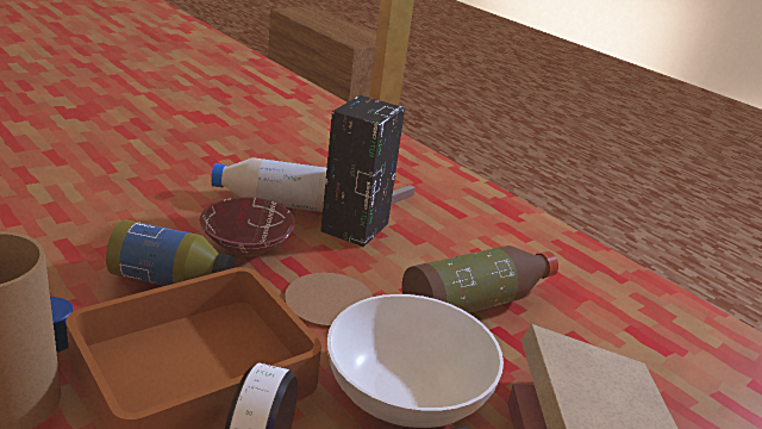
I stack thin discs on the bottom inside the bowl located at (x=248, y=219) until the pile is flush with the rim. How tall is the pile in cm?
3.5 centimetres.
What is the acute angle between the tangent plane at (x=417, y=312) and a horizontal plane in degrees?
69 degrees.
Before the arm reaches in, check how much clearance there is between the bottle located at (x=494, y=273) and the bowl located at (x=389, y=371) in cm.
1.1 centimetres.
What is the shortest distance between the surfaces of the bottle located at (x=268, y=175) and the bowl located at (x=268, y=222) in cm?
3.4 centimetres.
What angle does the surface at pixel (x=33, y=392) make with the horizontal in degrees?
90 degrees.
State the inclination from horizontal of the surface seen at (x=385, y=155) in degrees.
90 degrees.
